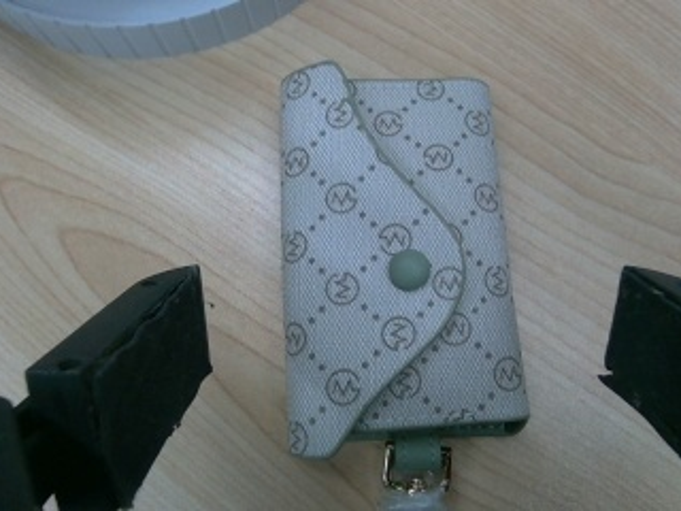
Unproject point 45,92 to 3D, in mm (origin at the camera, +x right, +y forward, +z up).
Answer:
(-99, 162, 55)

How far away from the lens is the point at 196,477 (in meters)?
0.131

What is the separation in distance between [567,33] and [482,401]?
133 millimetres

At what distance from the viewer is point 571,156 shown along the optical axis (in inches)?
5.87

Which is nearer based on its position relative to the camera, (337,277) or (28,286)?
(337,277)

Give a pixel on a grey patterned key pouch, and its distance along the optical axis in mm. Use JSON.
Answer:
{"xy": [396, 213], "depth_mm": 119}

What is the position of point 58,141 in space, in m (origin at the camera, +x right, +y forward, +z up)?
(-0.093, 0.157, 0.038)

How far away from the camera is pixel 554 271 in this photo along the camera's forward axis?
0.141 m

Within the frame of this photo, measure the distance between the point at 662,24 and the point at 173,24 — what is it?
170 mm

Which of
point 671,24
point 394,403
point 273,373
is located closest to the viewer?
point 394,403

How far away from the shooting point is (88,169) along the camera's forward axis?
15.5 cm

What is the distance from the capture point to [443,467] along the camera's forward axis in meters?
0.124

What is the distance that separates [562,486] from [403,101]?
4.73 inches

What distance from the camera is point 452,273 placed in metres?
0.115

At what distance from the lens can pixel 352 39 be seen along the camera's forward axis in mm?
162

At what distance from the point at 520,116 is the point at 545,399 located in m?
0.092

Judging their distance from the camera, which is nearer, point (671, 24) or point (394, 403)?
point (394, 403)

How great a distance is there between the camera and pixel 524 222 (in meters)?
0.145
